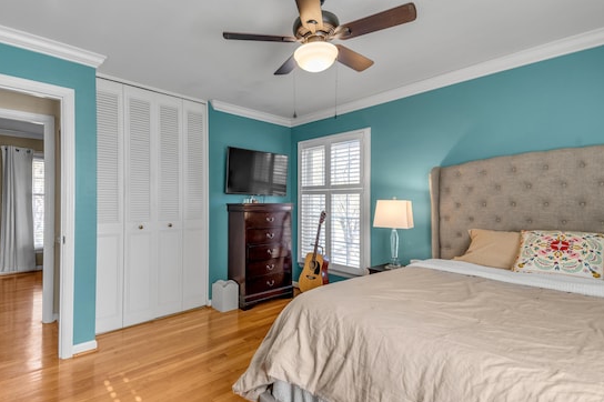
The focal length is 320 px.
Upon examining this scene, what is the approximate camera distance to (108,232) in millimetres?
2992

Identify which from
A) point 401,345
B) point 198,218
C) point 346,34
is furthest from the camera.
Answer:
point 198,218

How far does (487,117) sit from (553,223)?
1.02m

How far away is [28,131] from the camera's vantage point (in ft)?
16.5

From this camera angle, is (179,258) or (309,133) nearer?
(179,258)

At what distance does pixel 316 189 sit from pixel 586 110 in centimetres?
270

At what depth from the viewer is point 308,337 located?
1502mm

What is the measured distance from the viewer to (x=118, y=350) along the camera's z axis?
8.57 feet

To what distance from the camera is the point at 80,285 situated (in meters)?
2.54

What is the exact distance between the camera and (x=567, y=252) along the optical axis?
7.19ft

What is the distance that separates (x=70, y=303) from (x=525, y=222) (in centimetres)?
369

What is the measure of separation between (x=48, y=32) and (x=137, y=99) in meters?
1.02

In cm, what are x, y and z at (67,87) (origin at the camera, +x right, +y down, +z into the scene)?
(-189, -92, 245)

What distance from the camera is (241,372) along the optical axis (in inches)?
90.9

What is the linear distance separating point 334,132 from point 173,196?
2135mm

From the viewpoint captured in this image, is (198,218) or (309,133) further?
(309,133)

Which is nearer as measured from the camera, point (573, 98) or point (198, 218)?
point (573, 98)

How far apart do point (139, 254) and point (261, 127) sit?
2.24m

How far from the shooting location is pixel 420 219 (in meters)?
3.35

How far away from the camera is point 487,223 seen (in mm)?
2830

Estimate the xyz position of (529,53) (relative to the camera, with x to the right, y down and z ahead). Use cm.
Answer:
(180, -117, 267)

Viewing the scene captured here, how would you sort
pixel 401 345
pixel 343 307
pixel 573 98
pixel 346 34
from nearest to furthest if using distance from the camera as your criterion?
pixel 401 345 → pixel 343 307 → pixel 346 34 → pixel 573 98

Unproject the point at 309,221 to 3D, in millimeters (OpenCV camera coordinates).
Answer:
(88, 286, 4465)
